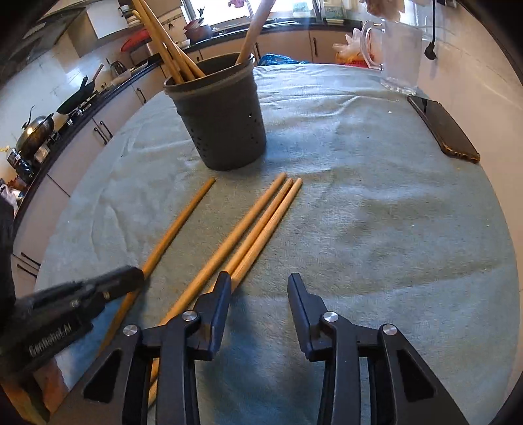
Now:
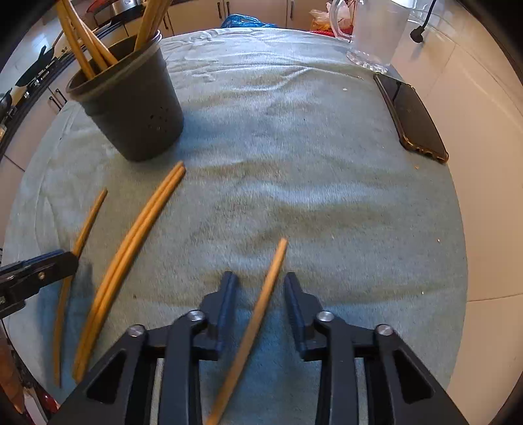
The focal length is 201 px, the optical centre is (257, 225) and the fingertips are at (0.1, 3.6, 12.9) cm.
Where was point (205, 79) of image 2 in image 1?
[272, 106]
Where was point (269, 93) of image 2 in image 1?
[333, 117]
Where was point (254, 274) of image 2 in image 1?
[358, 259]
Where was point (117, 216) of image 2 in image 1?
[207, 217]
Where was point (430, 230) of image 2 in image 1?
[480, 217]
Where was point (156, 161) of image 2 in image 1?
[244, 171]
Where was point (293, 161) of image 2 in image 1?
[369, 169]
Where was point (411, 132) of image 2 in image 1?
[447, 140]
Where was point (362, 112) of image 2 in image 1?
[408, 129]
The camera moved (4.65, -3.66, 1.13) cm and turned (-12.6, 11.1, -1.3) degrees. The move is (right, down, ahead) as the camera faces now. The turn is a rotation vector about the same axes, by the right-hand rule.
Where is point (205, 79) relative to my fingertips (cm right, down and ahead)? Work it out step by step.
Match in image 1: (272, 106)
Lens distortion: too large to triangulate
Depth ≈ 19.5 cm
Right of the camera ≈ -6.6 cm
Down from the camera ≈ -18.3 cm
From the fingertips = (right, down, depth) − fingertips = (-6.6, -18.3, 19.5) − (0.1, 3.6, 12.9) = (-6.7, -21.9, 6.6) cm
Between the fingers? no
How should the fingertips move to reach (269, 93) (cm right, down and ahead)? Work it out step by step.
Match in image 1: (333, 117)
Lens distortion: too large to triangulate
Depth ≈ 18.2 cm
Right of the camera ≈ 1.2 cm
Down from the camera ≈ -14.2 cm
From the fingertips = (right, down, depth) − fingertips = (1.2, -14.2, 18.2) − (0.1, 3.6, 12.9) = (1.1, -17.8, 5.3) cm
Between the fingers? no
